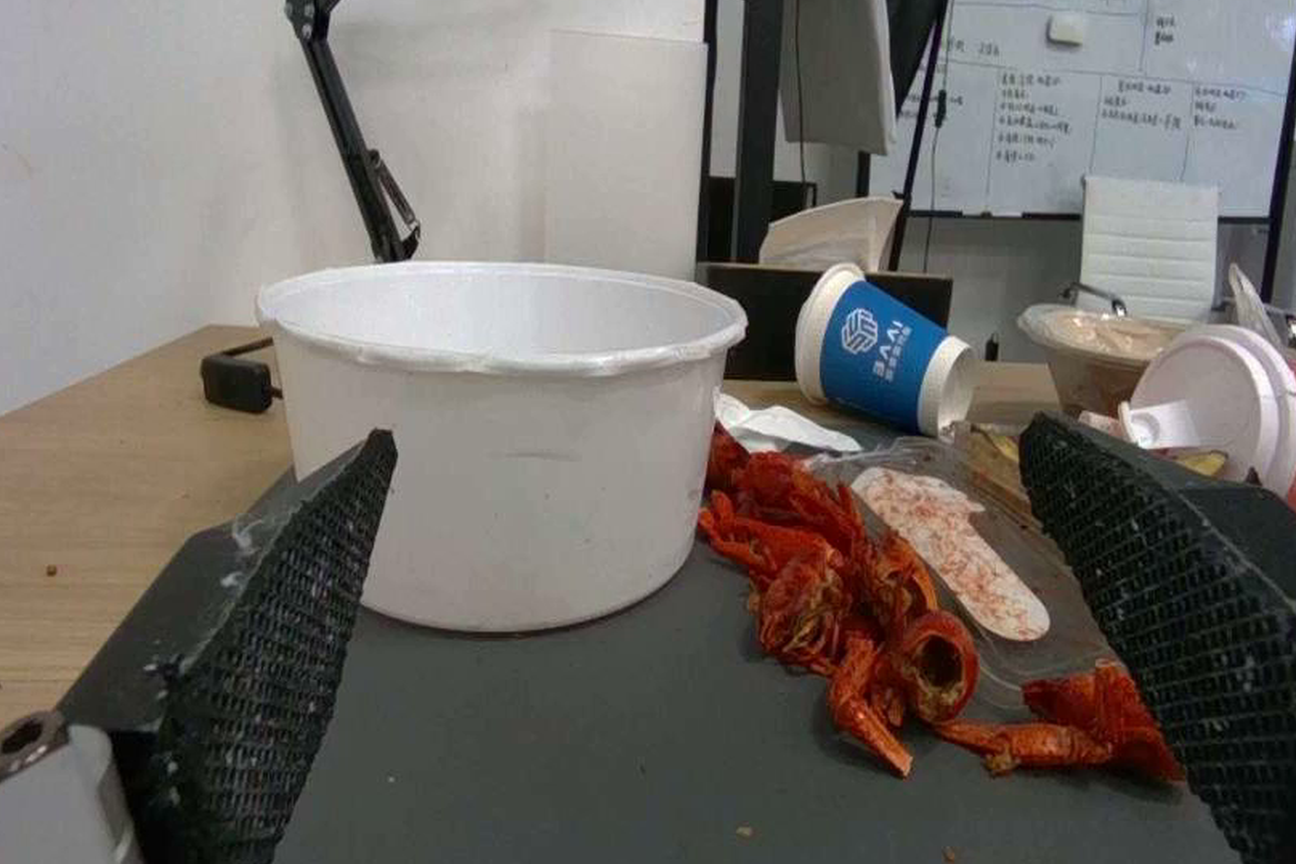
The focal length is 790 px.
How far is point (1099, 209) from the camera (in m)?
2.521
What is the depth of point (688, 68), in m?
0.722
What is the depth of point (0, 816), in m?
0.067
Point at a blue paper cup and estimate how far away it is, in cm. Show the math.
Pixel: (873, 358)
Edge pixels: (797, 321), (974, 378)
Span in pixels = √((974 − 797)² + (378 − 321)²) = 186 px
Real span ≈ 13.8 cm
Depth = focal length × real span ÷ span in pixels = 790 × 13.8 ÷ 186 = 58.6 cm
